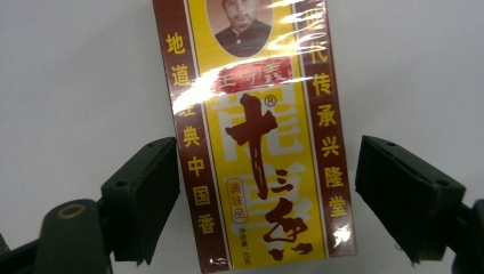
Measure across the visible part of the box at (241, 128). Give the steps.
Real span ≈ 5.6 cm
Edge pixels: (177, 137), (339, 116)
Span in pixels = sqrt((339 - 177)^2 + (137 - 116)^2) = 163 px
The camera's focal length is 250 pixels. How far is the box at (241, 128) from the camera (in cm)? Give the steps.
Distance from the camera = focal length * real span / span in pixels = 250 * 5.6 / 163 = 8.6 cm
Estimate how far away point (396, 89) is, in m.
0.107
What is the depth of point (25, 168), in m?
0.121
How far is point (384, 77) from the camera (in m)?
0.107
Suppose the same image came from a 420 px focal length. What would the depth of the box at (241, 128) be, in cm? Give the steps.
Distance from the camera = focal length * real span / span in pixels = 420 * 5.6 / 163 = 14.4 cm
